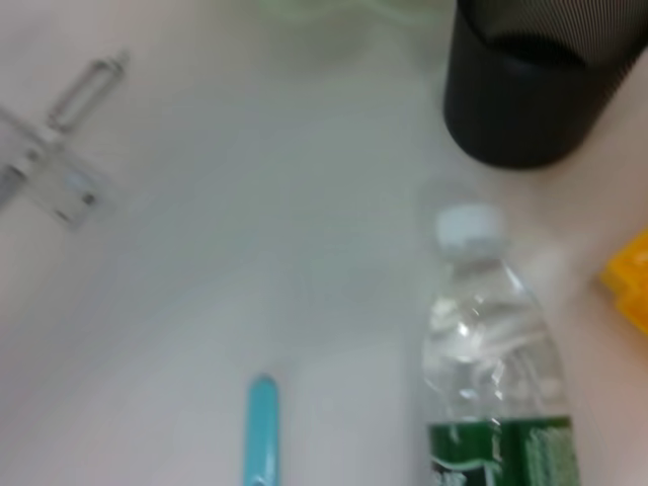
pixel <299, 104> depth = 348 millimetres
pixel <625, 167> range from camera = 317 millimetres
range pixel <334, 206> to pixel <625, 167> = 150 millimetres
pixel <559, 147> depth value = 301 millimetres
